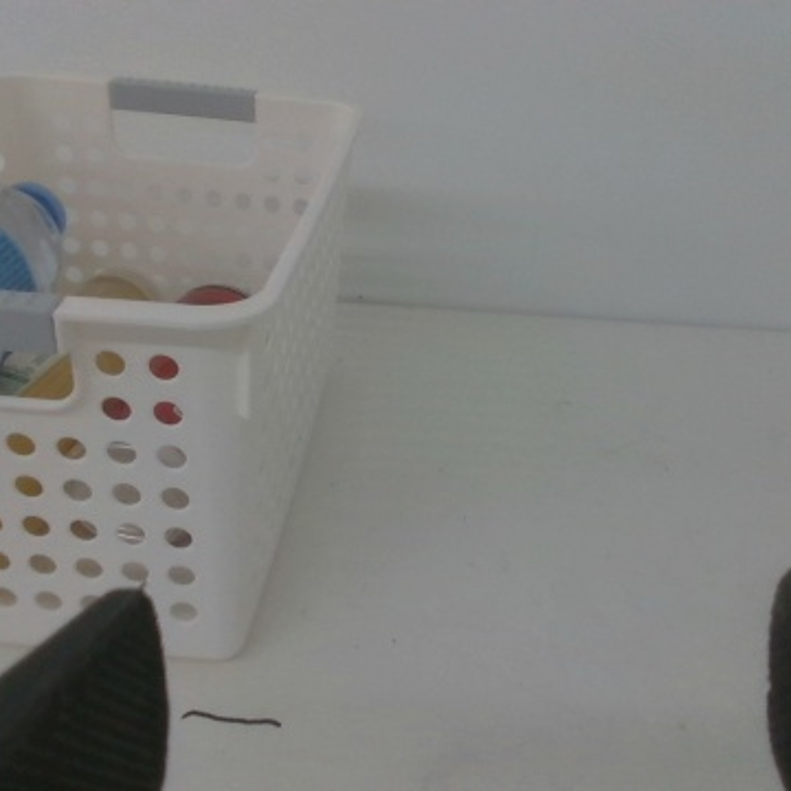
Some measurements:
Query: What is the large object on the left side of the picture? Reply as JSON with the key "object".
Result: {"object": "white plastic basket"}
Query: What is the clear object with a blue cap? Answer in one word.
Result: Bottle
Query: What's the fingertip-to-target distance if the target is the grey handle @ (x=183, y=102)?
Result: 0.442 m
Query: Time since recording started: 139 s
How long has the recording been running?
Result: 139 seconds
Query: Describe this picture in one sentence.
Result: A white plastic basket with round holes and grey grips holds a few items, including a bottle, on a pale surface, with dark gripper fingers at the lower edges.
